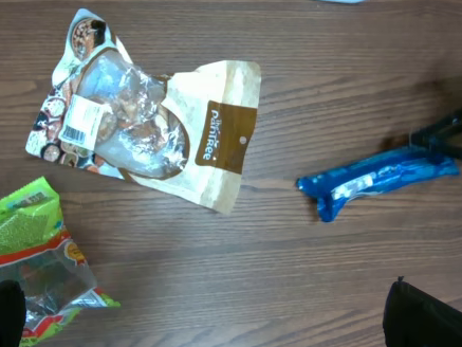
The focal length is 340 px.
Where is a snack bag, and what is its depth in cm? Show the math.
Position in the image: (154, 131)
Opposite edges: (52, 80), (247, 142)
Apparent span = √((247 - 52)² + (142 - 80)²) = 205 px
True span ≈ 21.3 cm
Distance from the camera = focal length · true span / apparent span = 340 · 21.3 / 205 = 35.3 cm
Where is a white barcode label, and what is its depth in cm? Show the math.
Position in the image: (79, 126)
Opposite edges: (75, 144), (90, 101)
Apparent span = √((90 - 75)² + (144 - 101)²) = 46 px
True span ≈ 4.6 cm
Distance from the camera = focal length · true span / apparent span = 340 · 4.6 / 46 = 34.0 cm
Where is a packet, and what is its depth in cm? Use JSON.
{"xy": [406, 166], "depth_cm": 38.7}
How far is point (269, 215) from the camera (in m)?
0.399
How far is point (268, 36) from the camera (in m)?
0.409
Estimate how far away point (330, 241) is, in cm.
40.9
